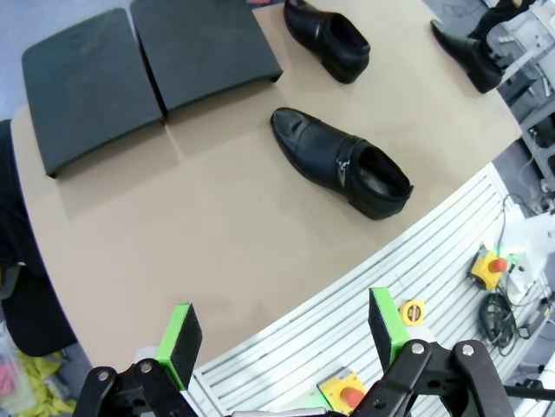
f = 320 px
1. To crop the shoe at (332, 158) out of the photo while keeping the textured loafer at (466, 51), which edge should you trim from: bottom or top?
bottom
2. A list of the two items meant to run from left to right was accidentally written right to left. Which item heads that mistaken list, the textured loafer or the shoe?
the textured loafer
3. Turning the photo upside down by flipping it top to bottom, on which side would the textured loafer appear, right or left?
right
